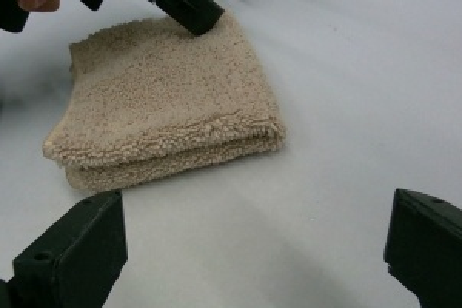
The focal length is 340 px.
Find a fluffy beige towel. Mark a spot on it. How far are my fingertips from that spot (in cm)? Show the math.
Where the fingertips would meet: pixel (252, 210), depth ≈ 11.2 cm
Fluffy beige towel: pixel (173, 111), depth ≈ 18.4 cm
Ahead = object depth - fingertip depth = 18.4 - 11.2 = 7.2 cm
Right of the fingertips ≈ -3.8 cm
Down from the fingertips ≈ -4.9 cm
Distance = sqrt(ahead^2 + right^2 + down^2) = sqrt(7.2^2 + (-3.8)^2 + (-4.9)^2) = 9.5 cm
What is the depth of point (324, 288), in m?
0.144
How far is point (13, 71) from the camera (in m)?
0.275
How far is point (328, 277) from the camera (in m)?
0.146
